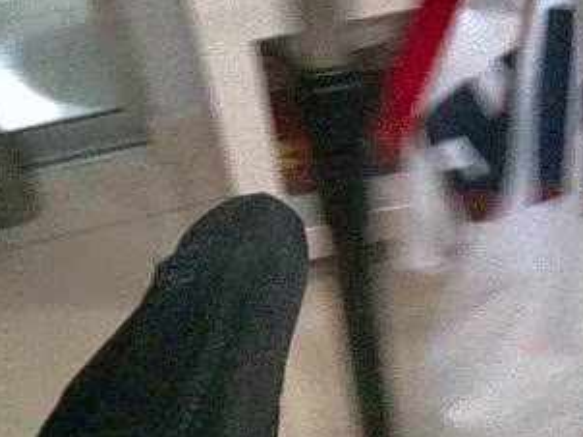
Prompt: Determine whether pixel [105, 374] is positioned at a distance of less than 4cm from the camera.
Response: no

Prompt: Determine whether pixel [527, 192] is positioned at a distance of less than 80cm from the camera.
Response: yes

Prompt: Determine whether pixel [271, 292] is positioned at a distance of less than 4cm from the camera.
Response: no

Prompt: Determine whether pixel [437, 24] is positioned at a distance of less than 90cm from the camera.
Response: yes

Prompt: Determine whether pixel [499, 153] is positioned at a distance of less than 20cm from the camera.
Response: no

